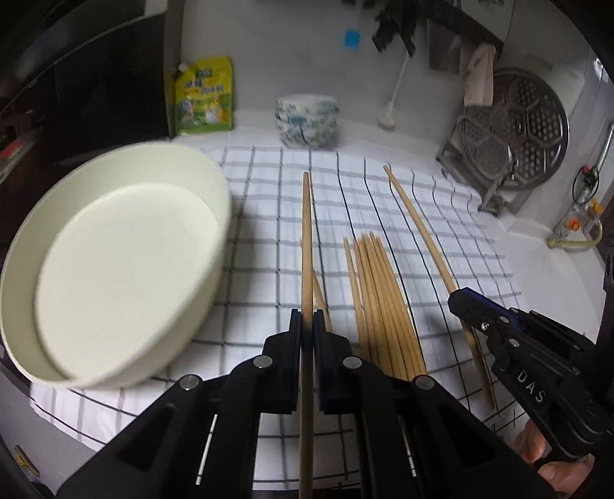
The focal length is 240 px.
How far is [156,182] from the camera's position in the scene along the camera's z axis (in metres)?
0.260

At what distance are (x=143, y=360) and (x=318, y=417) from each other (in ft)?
0.443

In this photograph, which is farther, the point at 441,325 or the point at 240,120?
the point at 240,120

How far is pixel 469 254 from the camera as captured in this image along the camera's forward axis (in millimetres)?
312

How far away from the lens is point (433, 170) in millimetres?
494

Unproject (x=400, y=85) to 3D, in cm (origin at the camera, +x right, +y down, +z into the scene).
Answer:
(21.5, -39.4, 39.8)

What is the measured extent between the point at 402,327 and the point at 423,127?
0.527 m

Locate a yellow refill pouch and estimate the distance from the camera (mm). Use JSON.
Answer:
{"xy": [203, 102], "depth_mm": 382}

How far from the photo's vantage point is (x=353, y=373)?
71 mm

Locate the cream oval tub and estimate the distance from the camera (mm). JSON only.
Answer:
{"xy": [115, 261], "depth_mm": 184}

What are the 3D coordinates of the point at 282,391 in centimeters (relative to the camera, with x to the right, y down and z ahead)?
(-0.8, 4.2, 6.5)

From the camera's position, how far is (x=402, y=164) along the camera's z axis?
1.536 feet

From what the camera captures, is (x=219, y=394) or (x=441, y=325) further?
(x=441, y=325)

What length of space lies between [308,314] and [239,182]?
0.261m

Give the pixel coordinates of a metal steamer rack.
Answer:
[514,134]

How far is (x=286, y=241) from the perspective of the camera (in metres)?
0.266

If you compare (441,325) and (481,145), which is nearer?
(441,325)

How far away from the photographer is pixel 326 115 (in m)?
0.348

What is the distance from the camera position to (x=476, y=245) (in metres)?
0.329

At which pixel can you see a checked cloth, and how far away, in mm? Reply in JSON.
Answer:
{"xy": [441, 238], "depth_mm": 323}

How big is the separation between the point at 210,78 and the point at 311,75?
0.215 metres
